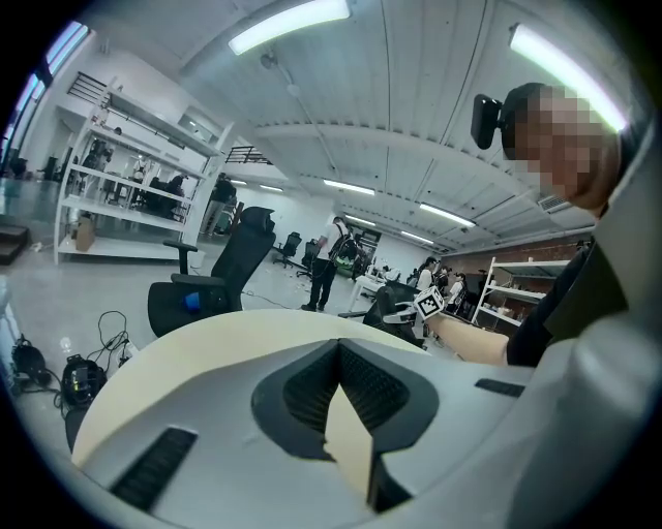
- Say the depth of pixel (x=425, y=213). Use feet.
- 12.4 ft.
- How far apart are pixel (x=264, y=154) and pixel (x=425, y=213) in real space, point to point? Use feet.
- 14.2 ft.
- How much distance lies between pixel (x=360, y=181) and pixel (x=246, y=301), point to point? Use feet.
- 11.9 ft.
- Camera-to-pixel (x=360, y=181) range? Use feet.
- 12.0 ft.
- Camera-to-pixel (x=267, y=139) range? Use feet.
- 9.3 ft.
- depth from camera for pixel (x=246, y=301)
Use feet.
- 6.6 ft.
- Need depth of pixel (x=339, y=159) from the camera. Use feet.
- 9.8 ft.
